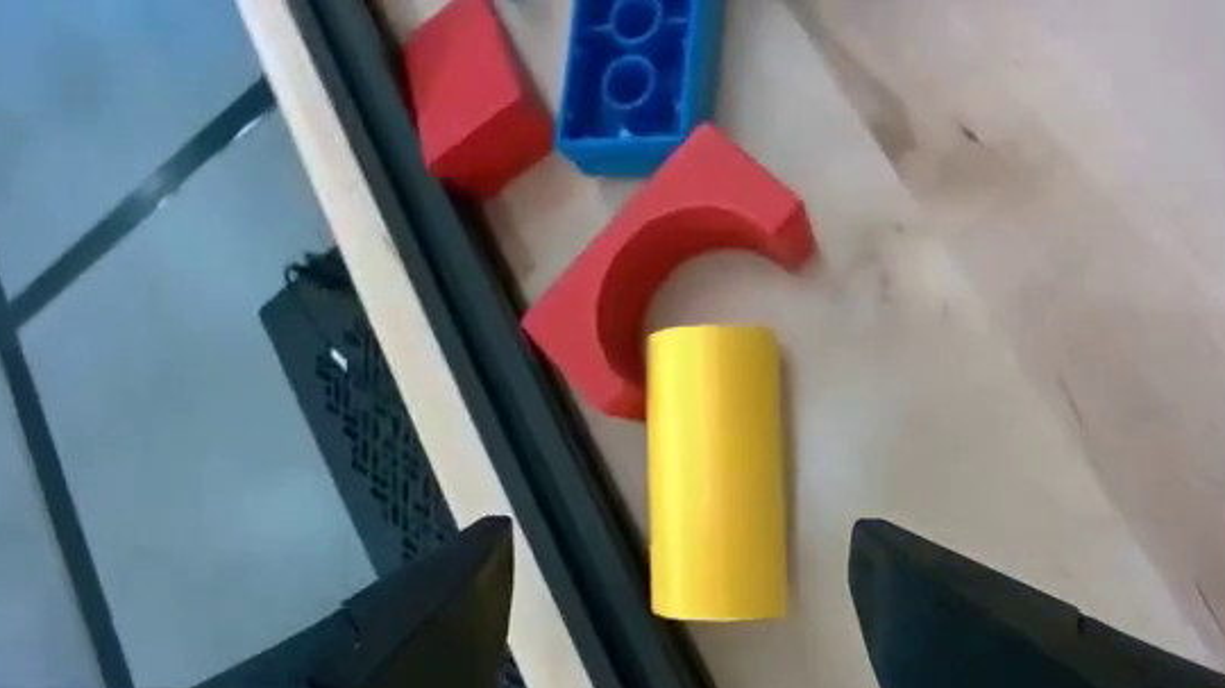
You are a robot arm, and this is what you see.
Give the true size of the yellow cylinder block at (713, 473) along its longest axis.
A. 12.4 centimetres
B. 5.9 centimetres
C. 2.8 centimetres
B.
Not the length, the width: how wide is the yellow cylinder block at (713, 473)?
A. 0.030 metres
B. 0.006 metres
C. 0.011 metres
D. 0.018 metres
A.
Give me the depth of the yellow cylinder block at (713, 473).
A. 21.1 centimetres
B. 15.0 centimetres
B.
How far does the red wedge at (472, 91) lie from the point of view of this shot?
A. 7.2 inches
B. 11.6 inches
A.
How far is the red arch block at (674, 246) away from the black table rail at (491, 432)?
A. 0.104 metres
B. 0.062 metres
B.
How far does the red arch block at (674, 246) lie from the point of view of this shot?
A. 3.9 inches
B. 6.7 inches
B.
